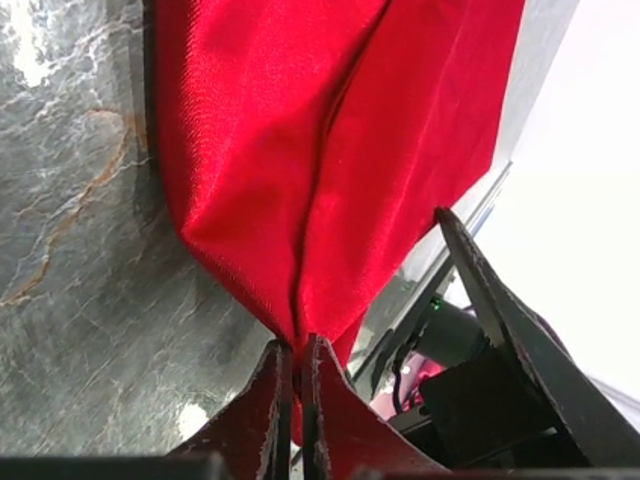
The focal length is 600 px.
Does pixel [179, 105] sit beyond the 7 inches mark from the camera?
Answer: no
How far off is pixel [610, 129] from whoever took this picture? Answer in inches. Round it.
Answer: 28 inches
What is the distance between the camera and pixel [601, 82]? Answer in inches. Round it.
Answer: 27 inches
